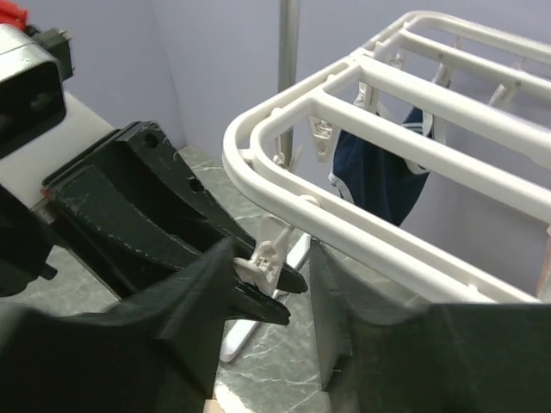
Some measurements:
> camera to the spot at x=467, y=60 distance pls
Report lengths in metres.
The camera is 0.293m from the spot at x=467, y=60.
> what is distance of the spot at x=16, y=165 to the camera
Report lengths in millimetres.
The depth is 153mm.
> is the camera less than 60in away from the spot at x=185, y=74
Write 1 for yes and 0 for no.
1
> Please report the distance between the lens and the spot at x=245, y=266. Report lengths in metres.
Estimated at 0.168m.
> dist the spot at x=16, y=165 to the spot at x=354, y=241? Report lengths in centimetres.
It's about 15.5cm.
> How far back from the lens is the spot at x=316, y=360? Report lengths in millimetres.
Maybe 569mm.
